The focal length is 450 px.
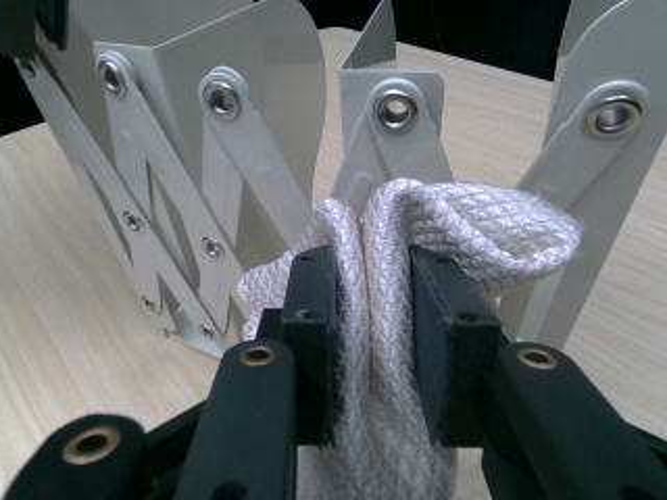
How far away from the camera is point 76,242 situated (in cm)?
30.6

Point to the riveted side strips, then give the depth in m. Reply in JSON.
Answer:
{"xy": [165, 134], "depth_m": 0.140}

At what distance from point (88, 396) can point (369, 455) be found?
0.189 metres

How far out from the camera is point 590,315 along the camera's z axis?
0.241m

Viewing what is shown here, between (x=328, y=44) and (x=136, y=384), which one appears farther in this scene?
(x=328, y=44)

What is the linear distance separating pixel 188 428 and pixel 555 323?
0.381ft

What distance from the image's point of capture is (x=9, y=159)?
0.399 m

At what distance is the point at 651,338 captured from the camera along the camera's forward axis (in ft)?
0.750

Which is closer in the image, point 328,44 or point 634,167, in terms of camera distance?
point 634,167

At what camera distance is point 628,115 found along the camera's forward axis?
107 mm

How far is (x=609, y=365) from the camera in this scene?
0.218 metres

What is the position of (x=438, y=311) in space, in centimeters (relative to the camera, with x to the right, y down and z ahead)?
(1.7, 1.0, 7.3)

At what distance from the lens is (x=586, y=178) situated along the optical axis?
0.387 feet

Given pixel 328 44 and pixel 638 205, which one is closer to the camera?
pixel 638 205

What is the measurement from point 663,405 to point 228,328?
0.643 ft

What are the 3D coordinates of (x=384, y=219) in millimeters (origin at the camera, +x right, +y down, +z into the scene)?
(10, -6, 87)

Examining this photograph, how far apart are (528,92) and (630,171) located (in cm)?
38.2

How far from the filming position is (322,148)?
1.272ft
